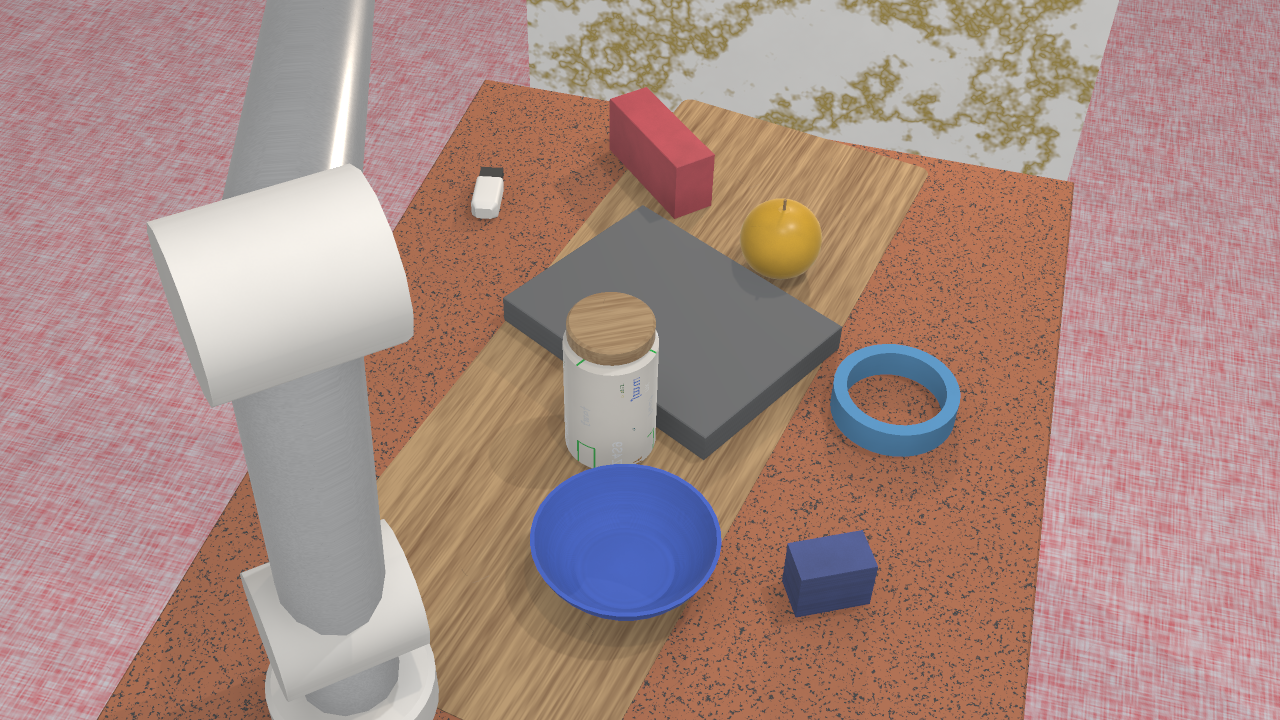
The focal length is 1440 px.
Q: Can you estimate how far the spot at (527, 311) is from the block located at (661, 152)? Measure in inches.
A: about 8.0 in
Q: How far back from the lens is the bowl located at (625, 541)? Measure in inches.
A: about 40.0 in
Q: Which of the block located at (661, 152) and the spot at (797, 593) is at the front, depth-wise?
A: the spot at (797, 593)
Q: Given the plug located at (488, 193) and the spot at (604, 510), return the one closer to the camera.
A: the spot at (604, 510)
